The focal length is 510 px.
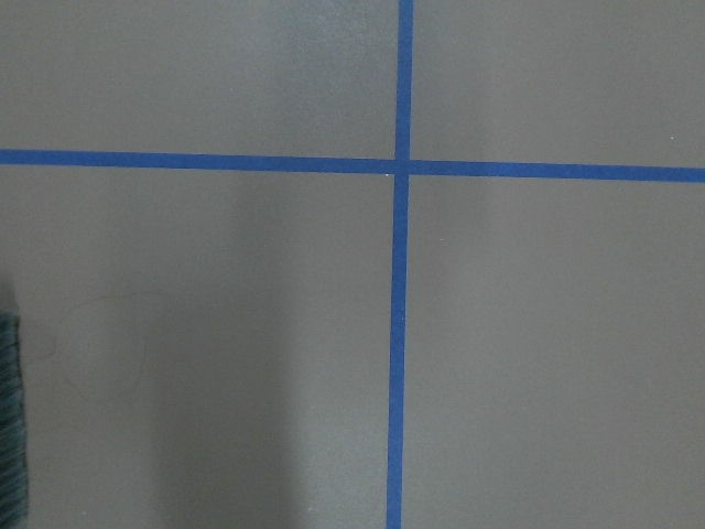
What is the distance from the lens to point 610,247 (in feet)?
1.14

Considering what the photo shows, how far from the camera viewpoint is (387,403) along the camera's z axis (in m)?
0.34

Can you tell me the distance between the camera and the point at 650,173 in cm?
34.7

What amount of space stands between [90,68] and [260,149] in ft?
0.41

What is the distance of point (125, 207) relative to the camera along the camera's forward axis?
0.34 meters

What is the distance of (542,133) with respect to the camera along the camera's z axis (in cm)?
34.5

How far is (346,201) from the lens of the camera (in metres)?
0.34

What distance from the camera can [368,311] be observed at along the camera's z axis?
34.2 cm

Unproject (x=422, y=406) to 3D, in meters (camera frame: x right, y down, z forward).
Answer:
(0.046, 0.096, 0.342)

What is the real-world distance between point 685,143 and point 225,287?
1.077 ft

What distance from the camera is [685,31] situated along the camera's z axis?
0.35 m

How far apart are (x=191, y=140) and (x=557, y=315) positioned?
27.3cm

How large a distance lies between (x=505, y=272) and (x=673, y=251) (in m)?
0.12

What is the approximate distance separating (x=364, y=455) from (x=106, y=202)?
241 millimetres

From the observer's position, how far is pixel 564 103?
1.135 feet

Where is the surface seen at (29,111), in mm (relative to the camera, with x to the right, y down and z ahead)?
(-216, -100, 337)

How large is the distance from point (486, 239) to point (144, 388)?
249 mm

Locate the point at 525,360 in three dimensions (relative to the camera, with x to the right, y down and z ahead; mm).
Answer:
(116, 66, 344)
